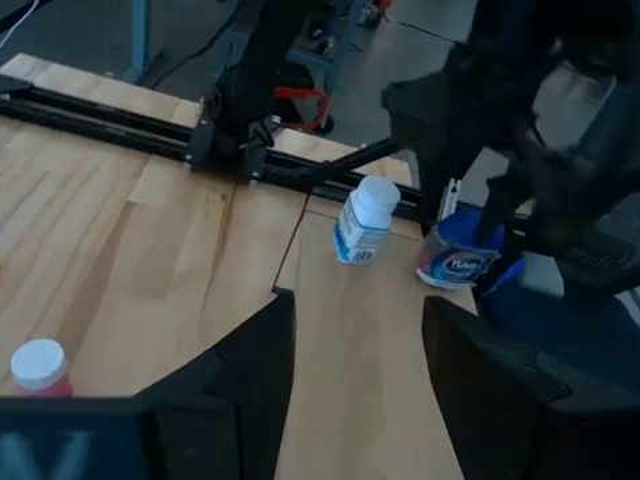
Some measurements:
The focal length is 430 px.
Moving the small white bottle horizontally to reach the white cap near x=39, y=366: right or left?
left
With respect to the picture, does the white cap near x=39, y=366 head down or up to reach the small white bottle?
up
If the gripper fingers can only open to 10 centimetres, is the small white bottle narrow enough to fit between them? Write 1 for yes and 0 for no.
1
